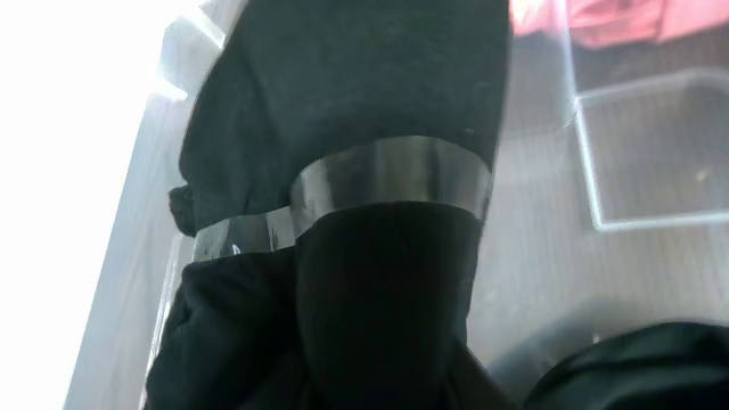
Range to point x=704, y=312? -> ~15.3 cm
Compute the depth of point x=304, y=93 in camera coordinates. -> ~10.0 cm
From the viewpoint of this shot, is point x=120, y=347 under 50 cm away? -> yep
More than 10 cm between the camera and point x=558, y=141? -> yep
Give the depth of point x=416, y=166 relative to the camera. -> ~8.9 cm
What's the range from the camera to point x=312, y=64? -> ~10.1 cm
